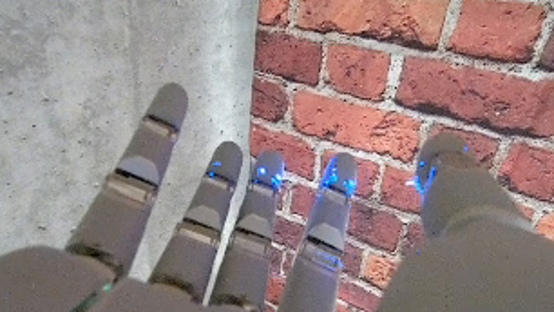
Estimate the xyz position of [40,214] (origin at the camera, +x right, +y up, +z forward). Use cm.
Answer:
(-27.8, -6.6, 46.4)

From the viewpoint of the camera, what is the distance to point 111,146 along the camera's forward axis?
532 mm

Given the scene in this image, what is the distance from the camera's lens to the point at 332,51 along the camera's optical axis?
0.563 metres

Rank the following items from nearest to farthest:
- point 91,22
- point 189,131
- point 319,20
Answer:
1. point 91,22
2. point 319,20
3. point 189,131

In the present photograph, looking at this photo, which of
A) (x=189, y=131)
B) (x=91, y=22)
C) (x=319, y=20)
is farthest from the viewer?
(x=189, y=131)

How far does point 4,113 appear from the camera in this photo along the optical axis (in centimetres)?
41.0

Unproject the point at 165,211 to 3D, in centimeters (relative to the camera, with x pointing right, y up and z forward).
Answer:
(-18.2, -8.6, 64.9)

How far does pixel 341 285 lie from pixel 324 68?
336 millimetres

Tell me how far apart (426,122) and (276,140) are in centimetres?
23.3

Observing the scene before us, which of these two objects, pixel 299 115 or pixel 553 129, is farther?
pixel 299 115

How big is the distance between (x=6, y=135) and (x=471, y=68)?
51.5 cm

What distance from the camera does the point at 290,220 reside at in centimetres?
69.2

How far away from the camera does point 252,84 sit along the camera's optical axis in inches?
25.73

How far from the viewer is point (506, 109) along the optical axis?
18.91 inches

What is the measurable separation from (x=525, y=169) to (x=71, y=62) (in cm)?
53.7

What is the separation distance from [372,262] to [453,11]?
34.3 cm

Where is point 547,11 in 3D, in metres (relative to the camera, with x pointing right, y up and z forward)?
(0.279, 0.134, 0.442)

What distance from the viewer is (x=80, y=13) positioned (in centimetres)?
46.3

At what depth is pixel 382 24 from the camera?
0.525m

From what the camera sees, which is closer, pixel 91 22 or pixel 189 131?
pixel 91 22

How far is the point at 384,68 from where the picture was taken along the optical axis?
535 mm

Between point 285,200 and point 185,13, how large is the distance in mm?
305

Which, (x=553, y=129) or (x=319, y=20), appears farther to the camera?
(x=319, y=20)
